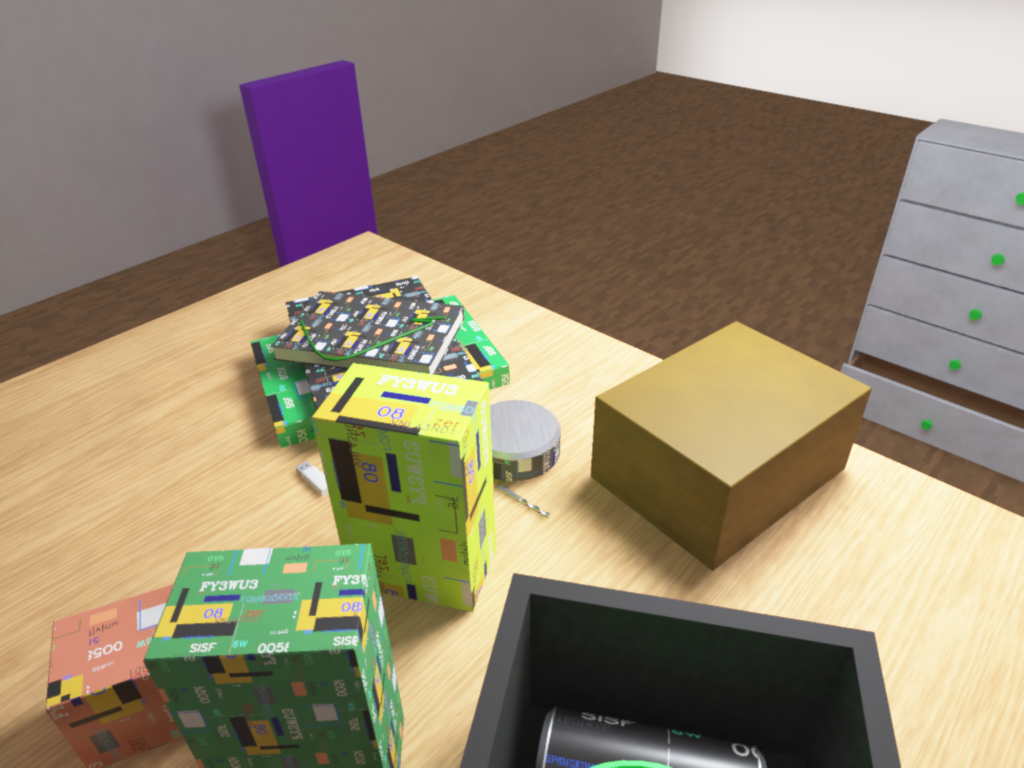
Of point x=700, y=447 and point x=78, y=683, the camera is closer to point x=78, y=683.
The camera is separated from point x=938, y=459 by one thousand nine hundred fifty-one millimetres.
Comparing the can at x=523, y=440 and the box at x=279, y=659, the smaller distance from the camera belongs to the box.
